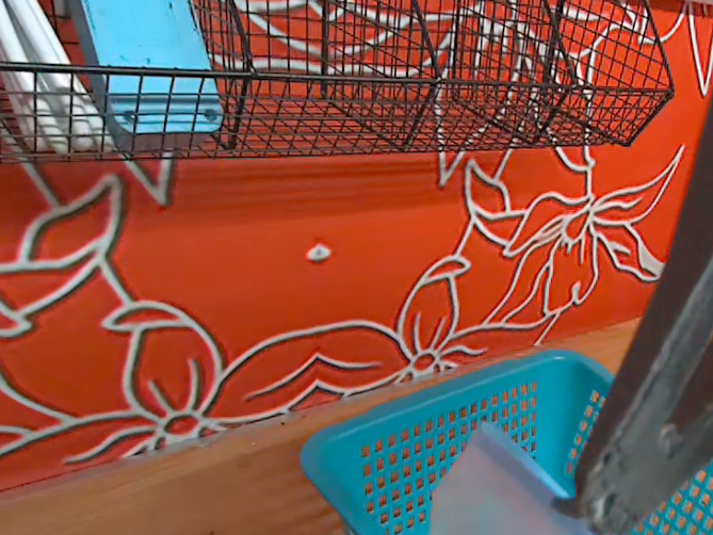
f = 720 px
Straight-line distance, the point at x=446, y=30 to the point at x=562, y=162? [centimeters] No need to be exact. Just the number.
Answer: 21
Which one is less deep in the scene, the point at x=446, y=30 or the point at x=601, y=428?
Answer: point at x=601, y=428
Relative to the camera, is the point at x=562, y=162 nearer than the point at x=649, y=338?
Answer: No.
